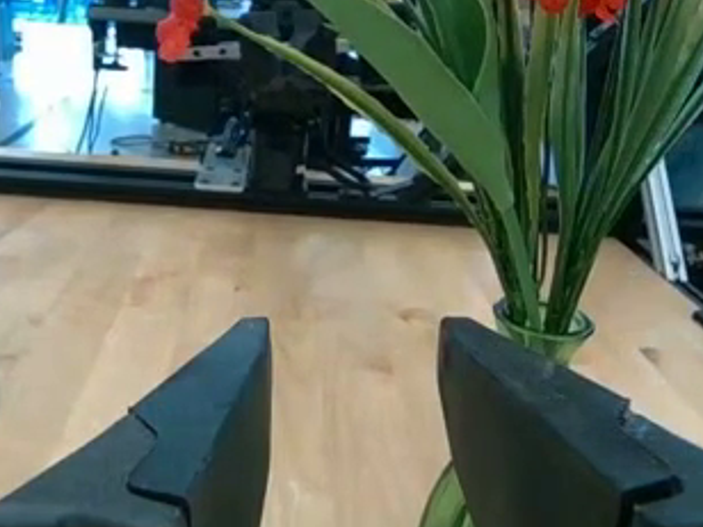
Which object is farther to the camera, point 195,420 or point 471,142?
point 471,142

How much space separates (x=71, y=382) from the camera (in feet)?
1.418

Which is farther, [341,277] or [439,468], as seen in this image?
[341,277]

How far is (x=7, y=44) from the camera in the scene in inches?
161.39

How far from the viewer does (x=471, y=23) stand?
8.27 inches

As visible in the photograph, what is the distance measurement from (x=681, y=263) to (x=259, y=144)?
0.436m

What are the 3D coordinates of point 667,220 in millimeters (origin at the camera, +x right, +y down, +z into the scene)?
(320, -45, 779)

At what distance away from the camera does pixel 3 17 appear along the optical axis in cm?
404.0

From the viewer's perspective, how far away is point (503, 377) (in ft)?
0.286

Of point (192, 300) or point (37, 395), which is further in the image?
point (192, 300)

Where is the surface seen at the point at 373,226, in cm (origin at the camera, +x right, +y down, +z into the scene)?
(2.0, -3.7, 75.5)

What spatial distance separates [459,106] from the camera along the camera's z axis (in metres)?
0.203

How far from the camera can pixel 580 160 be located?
22.5 cm

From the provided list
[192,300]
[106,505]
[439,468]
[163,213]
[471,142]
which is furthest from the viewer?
[163,213]

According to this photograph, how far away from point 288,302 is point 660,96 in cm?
38.3

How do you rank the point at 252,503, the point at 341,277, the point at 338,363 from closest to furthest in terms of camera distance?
the point at 252,503, the point at 338,363, the point at 341,277

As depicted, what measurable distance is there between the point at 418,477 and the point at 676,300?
0.397 metres

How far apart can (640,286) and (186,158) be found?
0.504 metres

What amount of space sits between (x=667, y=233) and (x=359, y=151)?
0.330 meters

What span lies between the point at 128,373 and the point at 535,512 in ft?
1.316

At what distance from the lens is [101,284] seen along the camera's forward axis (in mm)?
560

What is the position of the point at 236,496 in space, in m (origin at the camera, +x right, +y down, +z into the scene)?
(-0.012, 0.024, 0.076)

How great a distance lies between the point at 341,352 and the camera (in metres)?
0.502
